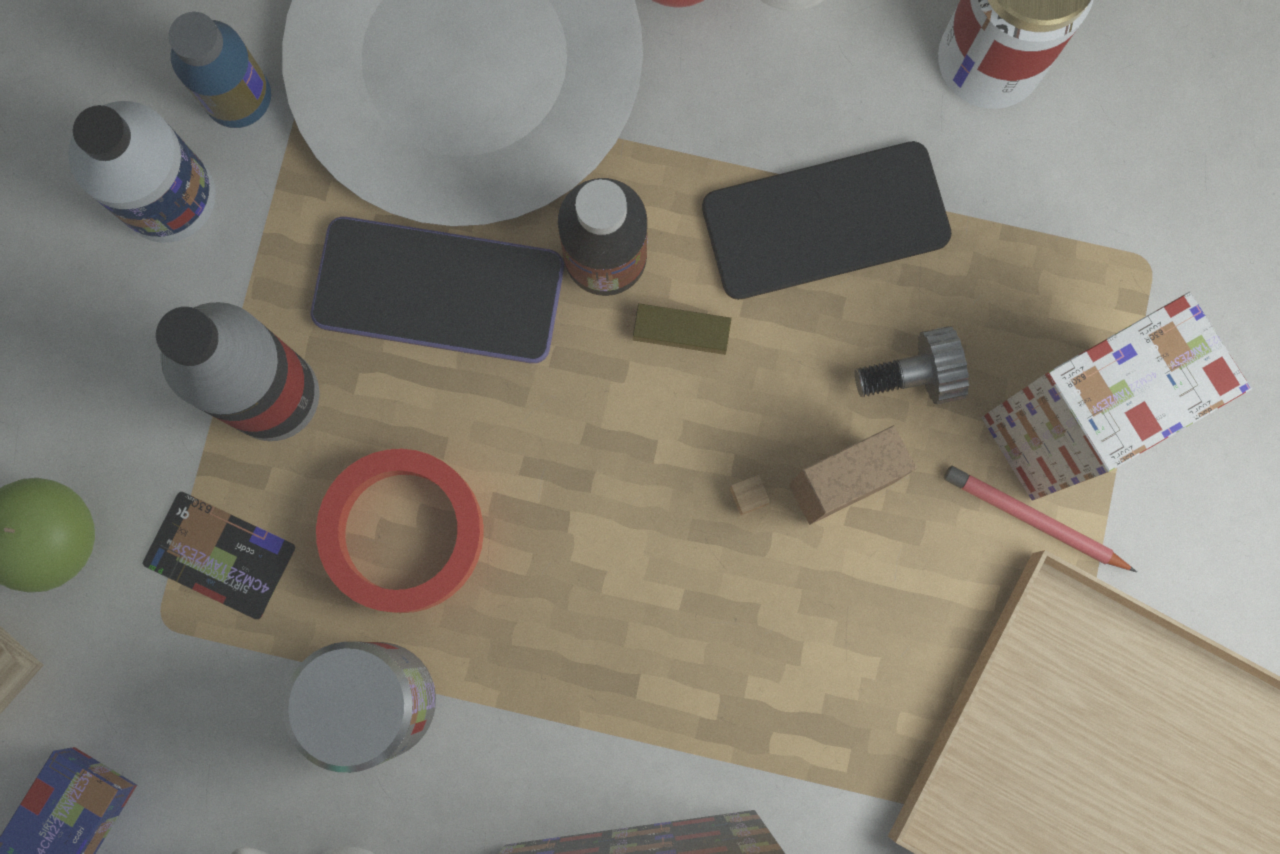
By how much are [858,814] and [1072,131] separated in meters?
0.476

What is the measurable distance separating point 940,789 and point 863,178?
401 mm

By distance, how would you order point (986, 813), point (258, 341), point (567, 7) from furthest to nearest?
point (567, 7), point (986, 813), point (258, 341)

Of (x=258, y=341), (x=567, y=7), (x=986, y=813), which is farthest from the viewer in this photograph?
(x=567, y=7)

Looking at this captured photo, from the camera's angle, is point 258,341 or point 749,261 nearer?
point 258,341

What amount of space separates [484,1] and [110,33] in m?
0.257

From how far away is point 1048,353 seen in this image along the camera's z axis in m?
1.009

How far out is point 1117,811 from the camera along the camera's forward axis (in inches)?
37.93

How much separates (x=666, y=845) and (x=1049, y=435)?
0.323 m

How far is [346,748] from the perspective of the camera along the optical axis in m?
0.864

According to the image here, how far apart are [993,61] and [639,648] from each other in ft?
1.423

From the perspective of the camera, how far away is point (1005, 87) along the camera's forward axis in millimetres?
988

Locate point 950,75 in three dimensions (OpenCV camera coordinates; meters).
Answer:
(0.207, -0.234, 1.016)

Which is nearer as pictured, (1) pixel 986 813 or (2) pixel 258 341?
(2) pixel 258 341

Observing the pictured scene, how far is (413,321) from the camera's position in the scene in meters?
1.004

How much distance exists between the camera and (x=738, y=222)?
3.324 ft

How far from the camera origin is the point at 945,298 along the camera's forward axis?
3.327 ft

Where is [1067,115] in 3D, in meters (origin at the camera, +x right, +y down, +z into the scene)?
(0.290, -0.211, 1.033)

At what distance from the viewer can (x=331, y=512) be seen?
3.182 ft

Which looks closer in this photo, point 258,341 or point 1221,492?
point 258,341

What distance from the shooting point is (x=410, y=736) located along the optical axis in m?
0.896

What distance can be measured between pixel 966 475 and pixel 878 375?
0.289 feet

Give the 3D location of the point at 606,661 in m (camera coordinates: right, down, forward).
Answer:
(-0.022, 0.151, 0.980)
